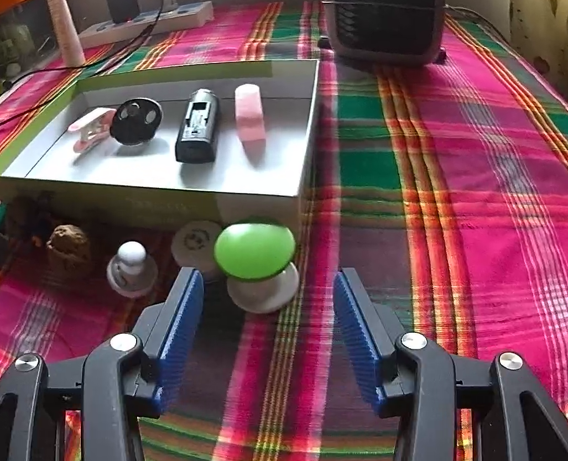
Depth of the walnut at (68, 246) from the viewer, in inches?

6.0 inches

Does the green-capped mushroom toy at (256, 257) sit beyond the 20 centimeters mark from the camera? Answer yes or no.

No

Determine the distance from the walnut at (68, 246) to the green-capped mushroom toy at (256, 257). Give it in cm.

10.3 centimeters

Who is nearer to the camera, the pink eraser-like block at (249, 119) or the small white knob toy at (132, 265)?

The small white knob toy

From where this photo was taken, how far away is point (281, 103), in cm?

25.7 centimeters

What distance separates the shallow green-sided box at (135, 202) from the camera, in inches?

6.6 inches

